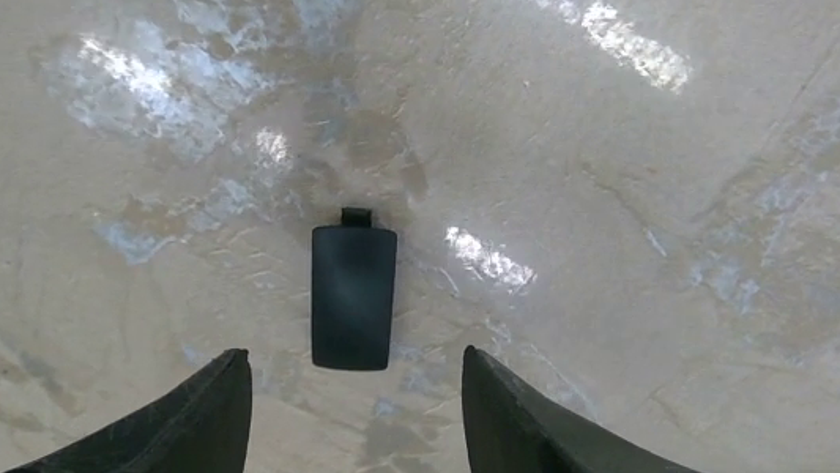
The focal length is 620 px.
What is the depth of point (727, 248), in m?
0.203
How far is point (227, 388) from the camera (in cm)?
12.2
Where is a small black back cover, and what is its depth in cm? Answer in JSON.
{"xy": [353, 253], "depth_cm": 19.7}
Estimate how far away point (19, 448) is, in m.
0.254
